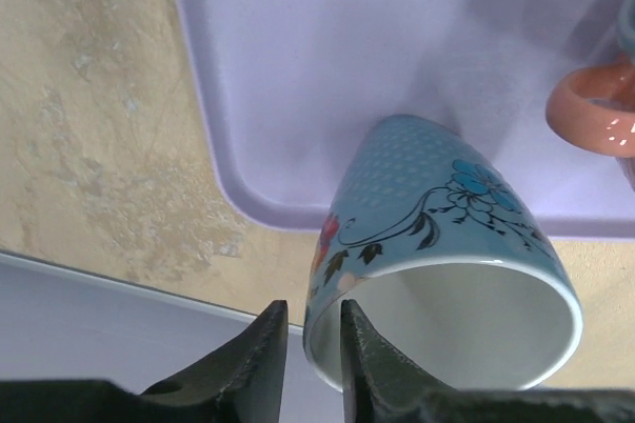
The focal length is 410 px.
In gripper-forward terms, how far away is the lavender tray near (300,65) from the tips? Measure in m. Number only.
0.088
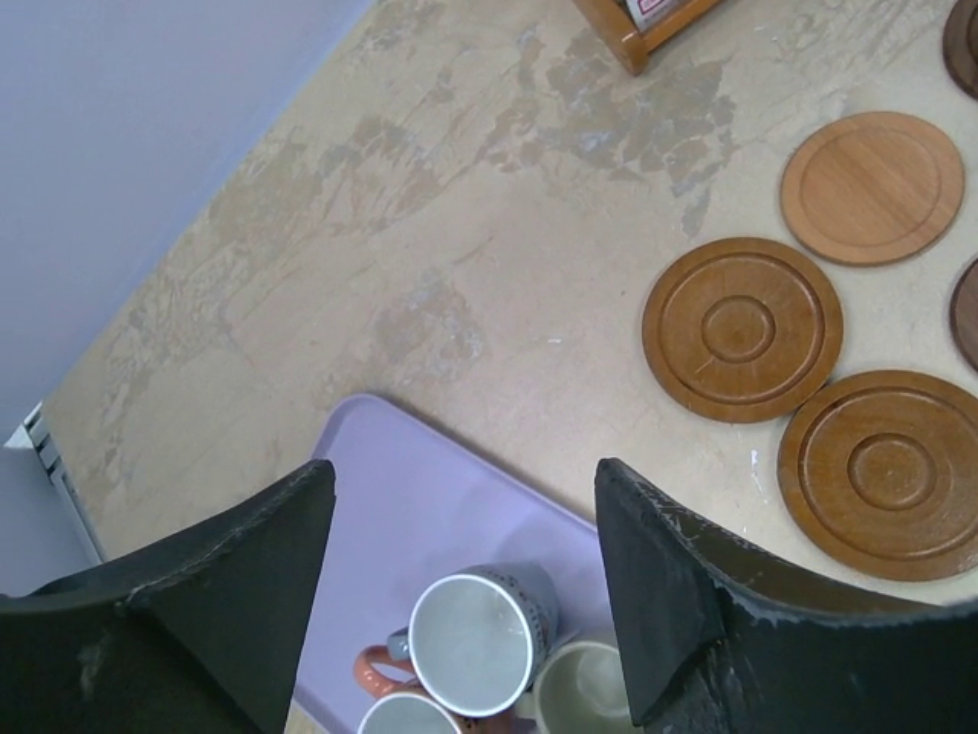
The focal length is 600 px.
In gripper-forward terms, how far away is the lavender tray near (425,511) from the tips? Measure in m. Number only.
0.125
